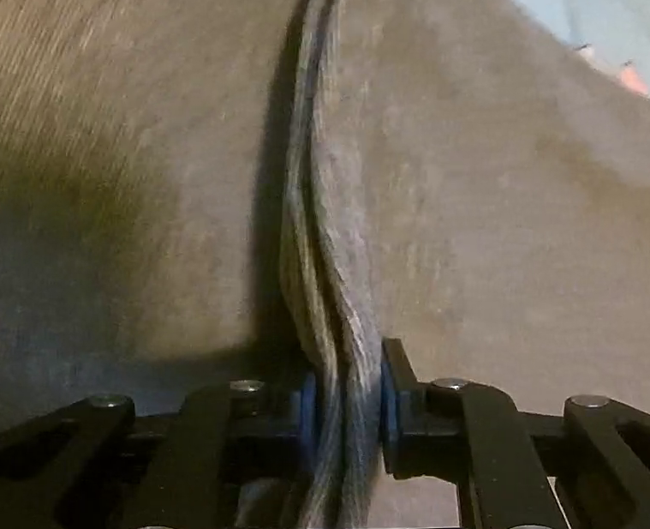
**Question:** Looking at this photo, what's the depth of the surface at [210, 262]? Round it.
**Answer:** The surface at [210, 262] lies at roughly 14cm from the camera.

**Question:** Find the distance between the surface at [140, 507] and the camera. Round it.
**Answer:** From the lens, the surface at [140, 507] is about 7cm away.

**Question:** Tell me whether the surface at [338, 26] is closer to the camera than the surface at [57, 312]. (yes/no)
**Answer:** no

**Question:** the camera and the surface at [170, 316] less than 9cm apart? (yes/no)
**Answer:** no

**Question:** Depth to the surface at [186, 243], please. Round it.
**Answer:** The estimated depth of the surface at [186, 243] from the camera is 14cm.

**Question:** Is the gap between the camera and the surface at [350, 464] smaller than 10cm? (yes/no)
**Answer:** no

